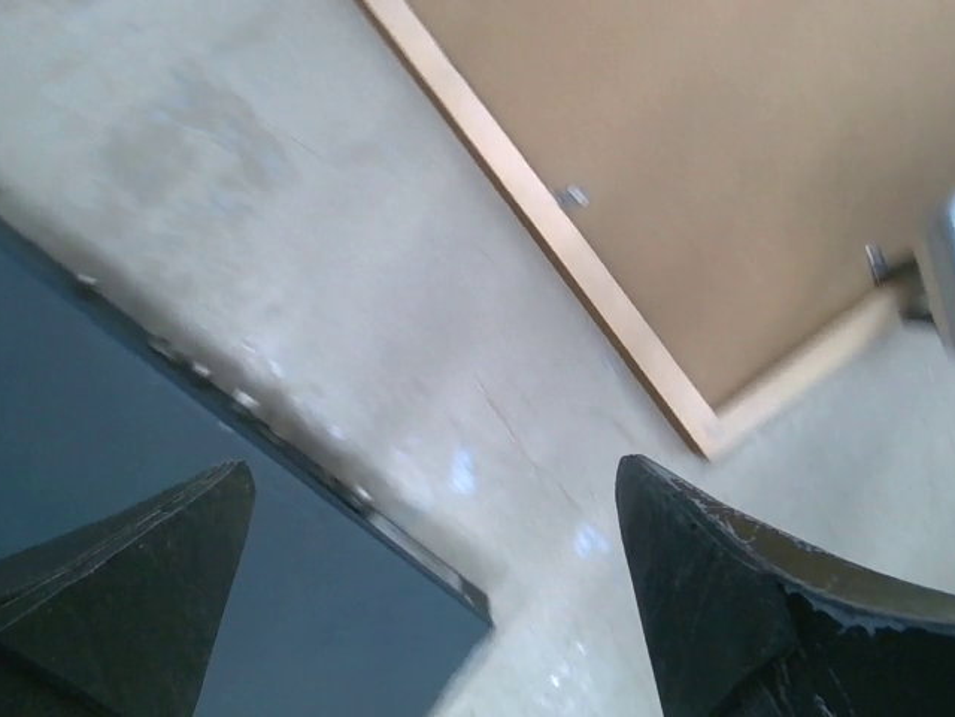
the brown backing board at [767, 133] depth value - 30.3cm
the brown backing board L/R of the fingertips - Right
